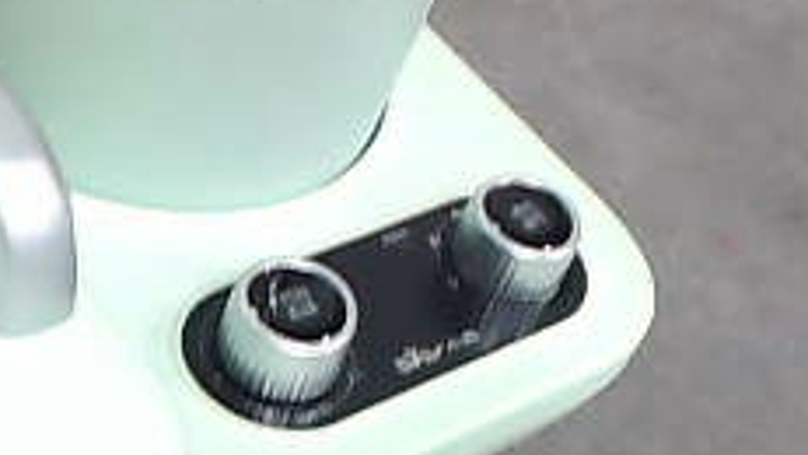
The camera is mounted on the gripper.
Confirm or deny: the knob near 288,316 is wider than 0.02 m. Answer in JSON.
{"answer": true}
Work out how far the knob near 288,316 is from the camera's viewpoint. In meters, please. Answer in JSON.
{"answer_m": 0.398}
